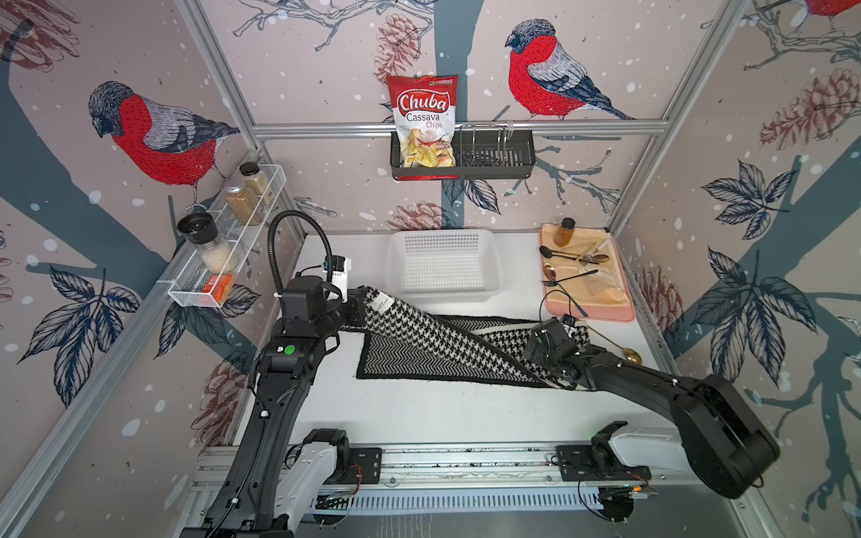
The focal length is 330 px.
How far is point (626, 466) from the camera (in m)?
0.618
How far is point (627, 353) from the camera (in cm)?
91.6
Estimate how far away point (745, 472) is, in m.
0.411
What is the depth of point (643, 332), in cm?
97.0
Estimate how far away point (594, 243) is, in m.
1.184
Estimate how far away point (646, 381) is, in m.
0.517
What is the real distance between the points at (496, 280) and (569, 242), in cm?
39.4
